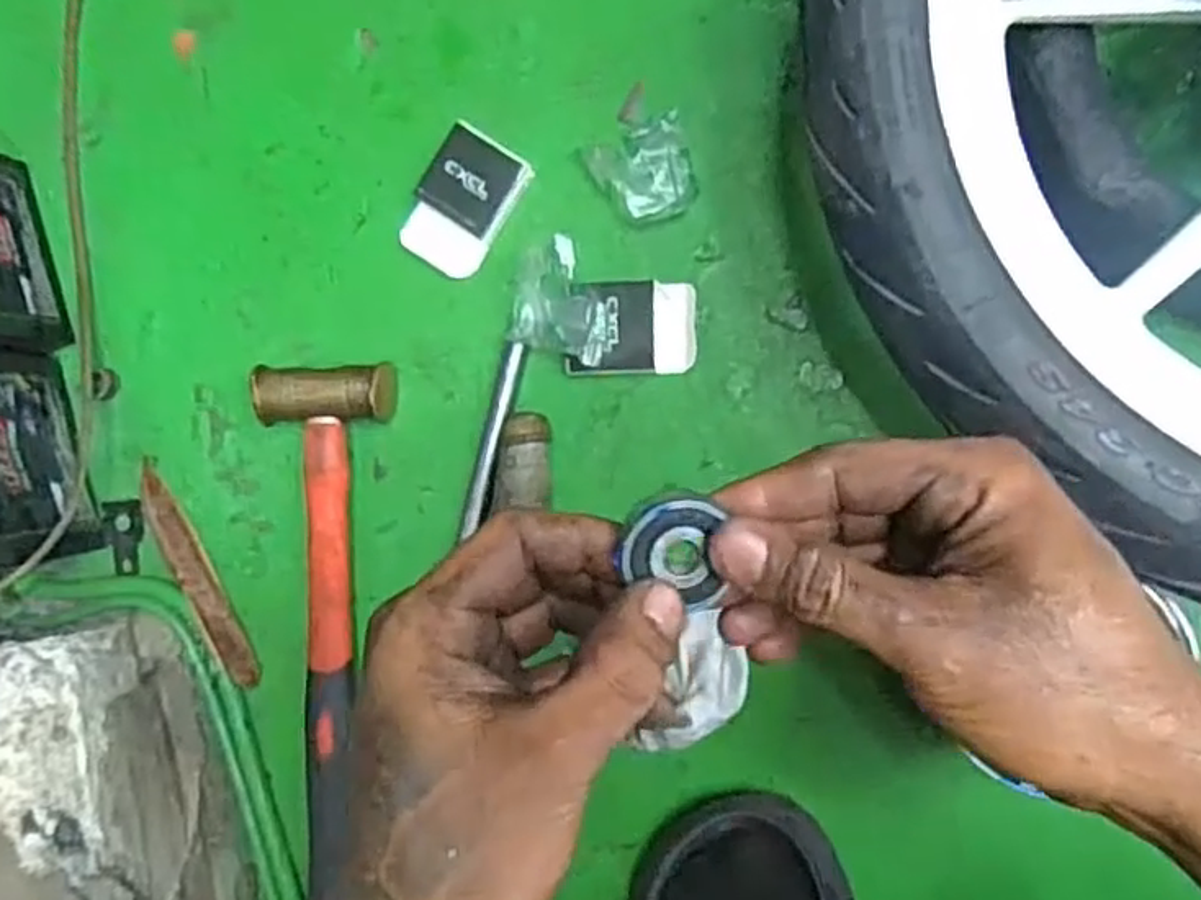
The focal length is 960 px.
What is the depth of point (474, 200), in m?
0.503
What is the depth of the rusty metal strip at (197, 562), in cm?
54.0
